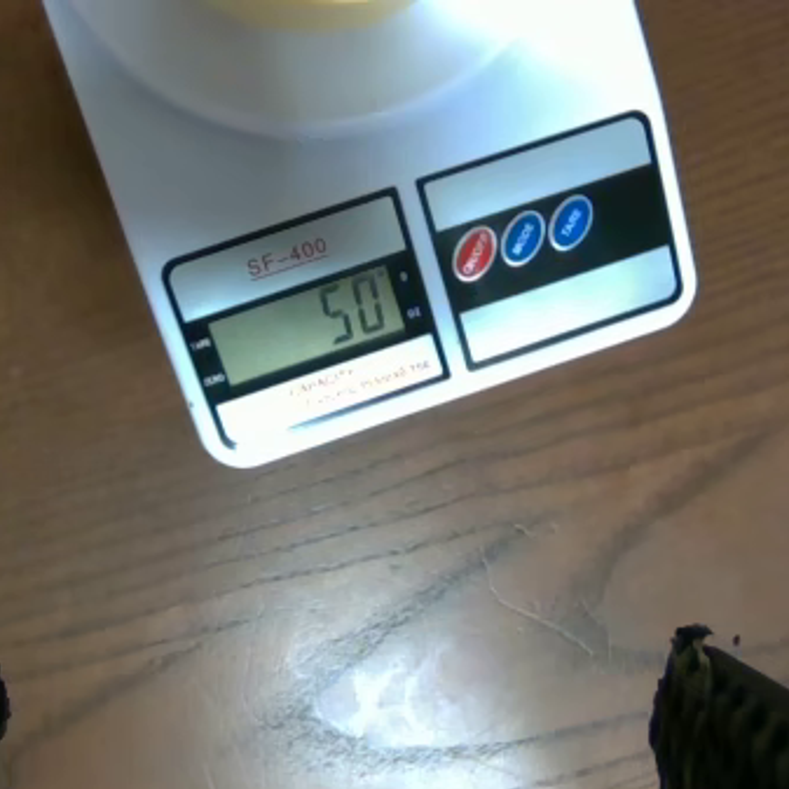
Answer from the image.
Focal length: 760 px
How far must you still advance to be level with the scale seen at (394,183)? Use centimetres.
approximately 14.2 centimetres
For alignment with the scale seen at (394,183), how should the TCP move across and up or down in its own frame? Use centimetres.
1.6 centimetres to the right, then 4.0 centimetres up
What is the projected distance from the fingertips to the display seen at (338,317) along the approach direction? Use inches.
approximately 5.2 inches
